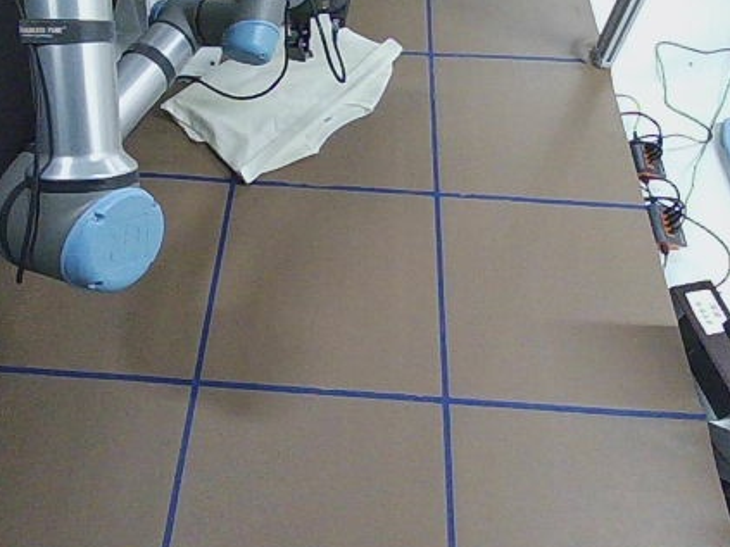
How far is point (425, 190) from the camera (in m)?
1.238
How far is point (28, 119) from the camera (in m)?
1.327
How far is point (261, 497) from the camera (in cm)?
92.5
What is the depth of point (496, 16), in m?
1.544
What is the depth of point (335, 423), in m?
0.982
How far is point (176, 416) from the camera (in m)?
0.988
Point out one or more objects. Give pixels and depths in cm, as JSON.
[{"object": "orange black connector block", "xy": [648, 156], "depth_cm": 137.4}]
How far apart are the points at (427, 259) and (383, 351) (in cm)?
19.4
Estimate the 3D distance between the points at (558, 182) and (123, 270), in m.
0.896
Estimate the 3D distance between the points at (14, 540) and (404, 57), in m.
1.160
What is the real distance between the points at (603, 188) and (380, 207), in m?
0.438
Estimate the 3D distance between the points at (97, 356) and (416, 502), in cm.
54.8
